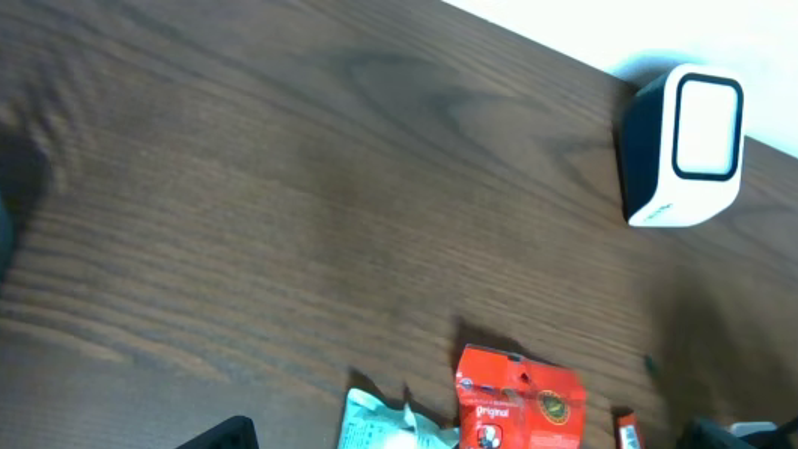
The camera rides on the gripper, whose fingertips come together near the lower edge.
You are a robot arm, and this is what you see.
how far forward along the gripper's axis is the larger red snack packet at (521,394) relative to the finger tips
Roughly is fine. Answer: Around 8 in.
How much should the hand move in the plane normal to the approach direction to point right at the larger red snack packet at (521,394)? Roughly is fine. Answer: Right 2 in, then down 6 in.
